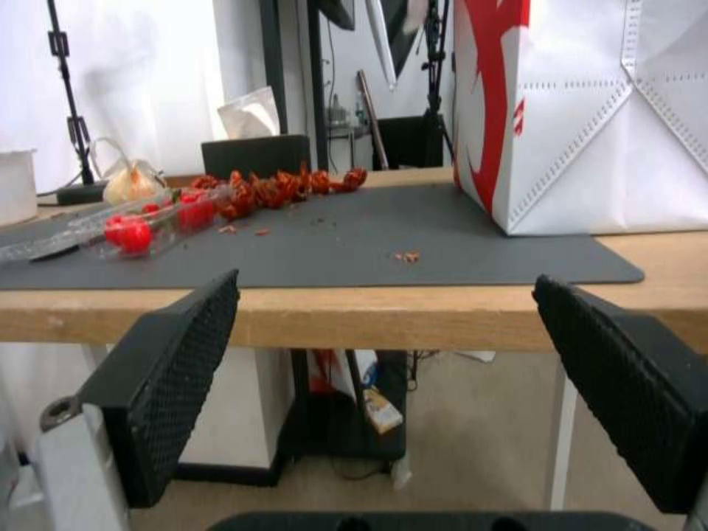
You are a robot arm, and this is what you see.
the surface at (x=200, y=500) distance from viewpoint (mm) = 1142
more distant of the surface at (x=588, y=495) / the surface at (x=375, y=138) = surface at (x=375, y=138)
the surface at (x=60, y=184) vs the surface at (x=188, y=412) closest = surface at (x=188, y=412)
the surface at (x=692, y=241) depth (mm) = 277
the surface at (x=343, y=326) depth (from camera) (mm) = 226
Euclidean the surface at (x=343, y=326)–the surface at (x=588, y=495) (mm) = 1200
